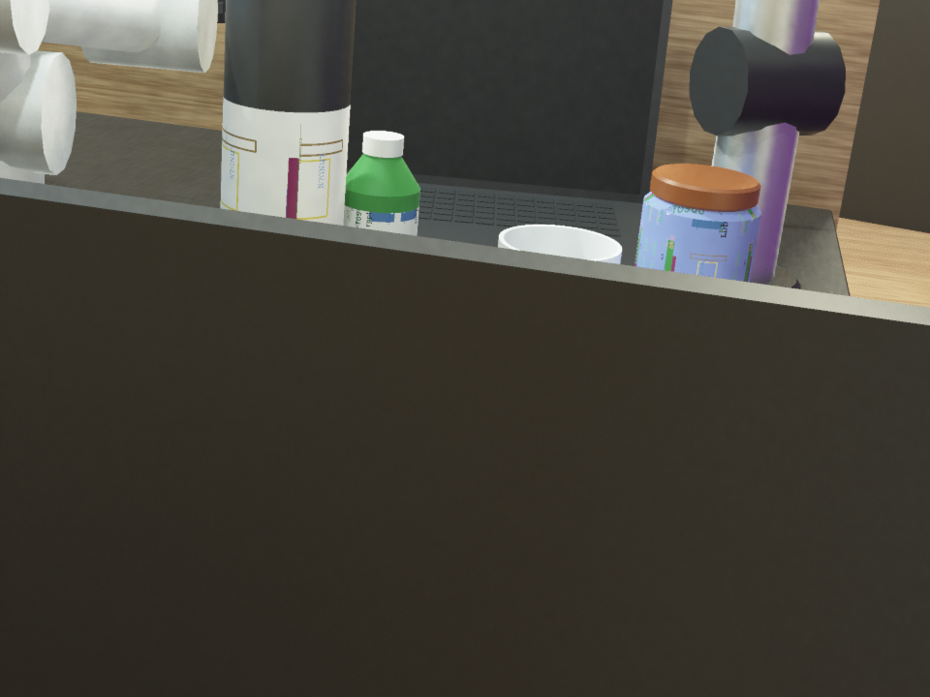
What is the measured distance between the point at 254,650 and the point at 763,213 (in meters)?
0.628

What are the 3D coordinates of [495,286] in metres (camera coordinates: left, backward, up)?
(-0.010, -0.474, 0.021)

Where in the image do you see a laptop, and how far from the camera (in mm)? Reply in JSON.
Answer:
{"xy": [515, 109], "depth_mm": 1342}

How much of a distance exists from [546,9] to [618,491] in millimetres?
908

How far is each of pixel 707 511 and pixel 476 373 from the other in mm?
95

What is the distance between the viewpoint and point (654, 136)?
1346mm

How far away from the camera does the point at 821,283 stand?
120.4 cm

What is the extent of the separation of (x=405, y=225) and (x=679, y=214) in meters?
0.222

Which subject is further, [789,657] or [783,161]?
[783,161]

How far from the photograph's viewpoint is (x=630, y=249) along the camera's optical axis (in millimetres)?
1208

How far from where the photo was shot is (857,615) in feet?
1.604

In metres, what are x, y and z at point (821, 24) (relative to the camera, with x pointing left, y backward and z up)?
(-0.363, -1.416, 0.331)

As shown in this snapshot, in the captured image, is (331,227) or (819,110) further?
(819,110)

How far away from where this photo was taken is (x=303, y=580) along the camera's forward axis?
0.528 m

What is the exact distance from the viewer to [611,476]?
0.489m

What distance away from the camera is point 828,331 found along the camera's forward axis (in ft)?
1.499

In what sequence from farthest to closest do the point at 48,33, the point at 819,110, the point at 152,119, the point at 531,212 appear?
the point at 152,119
the point at 531,212
the point at 819,110
the point at 48,33

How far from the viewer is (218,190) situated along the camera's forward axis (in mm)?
1317
